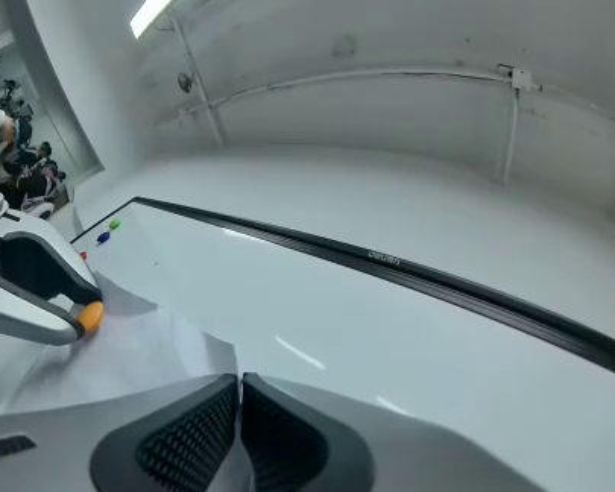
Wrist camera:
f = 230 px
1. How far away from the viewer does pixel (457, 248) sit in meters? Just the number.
0.75
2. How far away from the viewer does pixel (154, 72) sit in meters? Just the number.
2.12
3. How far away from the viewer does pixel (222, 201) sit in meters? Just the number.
1.23
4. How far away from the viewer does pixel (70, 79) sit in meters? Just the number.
1.68
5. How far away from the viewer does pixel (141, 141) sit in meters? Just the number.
2.82
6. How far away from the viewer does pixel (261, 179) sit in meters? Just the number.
1.36
